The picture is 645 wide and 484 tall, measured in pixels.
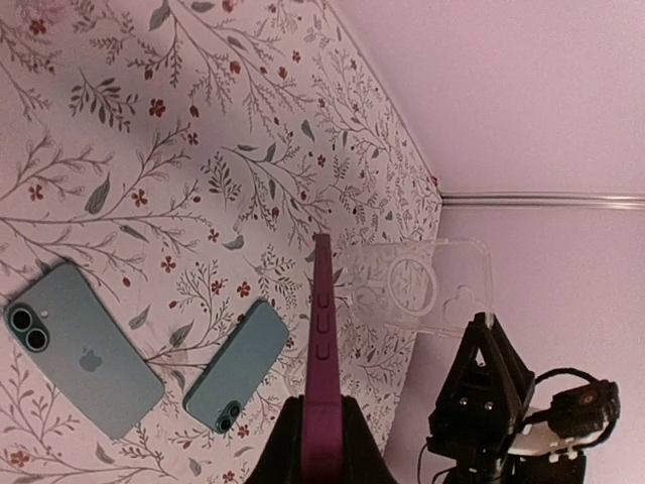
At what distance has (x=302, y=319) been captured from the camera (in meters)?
0.427

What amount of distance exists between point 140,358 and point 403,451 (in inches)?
26.78

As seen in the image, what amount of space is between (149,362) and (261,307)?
5.37 inches

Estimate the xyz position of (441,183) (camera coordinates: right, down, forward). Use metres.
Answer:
(0.325, -0.144, 0.866)

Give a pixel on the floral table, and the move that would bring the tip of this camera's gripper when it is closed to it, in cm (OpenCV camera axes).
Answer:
(151, 151), offset (-14.0, -12.3, 16.5)

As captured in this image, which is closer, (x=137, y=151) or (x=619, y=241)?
(x=137, y=151)

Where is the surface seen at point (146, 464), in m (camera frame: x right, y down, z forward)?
(-0.162, 0.212, 0.246)

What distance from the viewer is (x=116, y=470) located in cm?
22.0

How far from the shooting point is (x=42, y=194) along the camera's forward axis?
18.8cm

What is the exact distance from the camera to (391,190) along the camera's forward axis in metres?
0.619

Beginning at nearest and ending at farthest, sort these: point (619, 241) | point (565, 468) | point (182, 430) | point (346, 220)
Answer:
1. point (565, 468)
2. point (182, 430)
3. point (346, 220)
4. point (619, 241)

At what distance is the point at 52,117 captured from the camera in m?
0.187

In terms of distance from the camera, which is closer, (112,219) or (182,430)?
(112,219)

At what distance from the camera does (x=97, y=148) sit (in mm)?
220

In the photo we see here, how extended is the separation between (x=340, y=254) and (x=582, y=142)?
0.564 meters

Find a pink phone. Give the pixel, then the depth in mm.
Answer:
(321, 323), 100 mm

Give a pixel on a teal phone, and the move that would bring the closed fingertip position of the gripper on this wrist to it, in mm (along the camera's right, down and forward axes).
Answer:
(81, 349), offset (-180, 33, 113)

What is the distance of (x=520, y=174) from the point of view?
28.58 inches

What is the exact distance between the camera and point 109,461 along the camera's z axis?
217 mm

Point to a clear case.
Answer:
(423, 287)

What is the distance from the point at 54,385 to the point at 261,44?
0.391m
